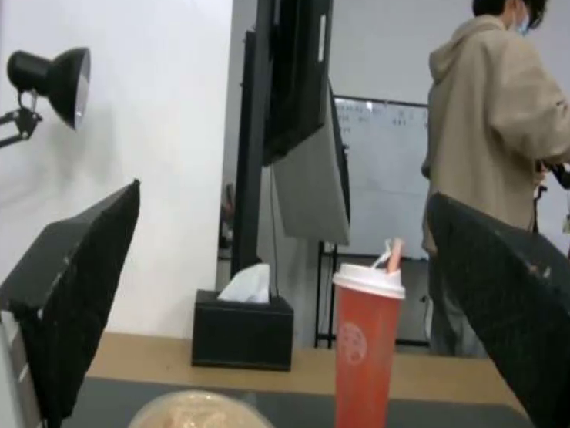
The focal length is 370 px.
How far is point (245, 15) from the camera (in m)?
3.049
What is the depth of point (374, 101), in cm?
276.4
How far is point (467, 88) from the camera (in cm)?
126.8
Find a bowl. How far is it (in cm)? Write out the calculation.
Pixel: (201, 420)
Opposite edges: (131, 420), (267, 418)
Span in the image = √((267 − 131)² + (420 − 418)²) = 136 px
Physical span ≈ 14.2 cm
Depth = focal length × physical span / span in the image = 370 × 14.2 / 136 = 38.6 cm
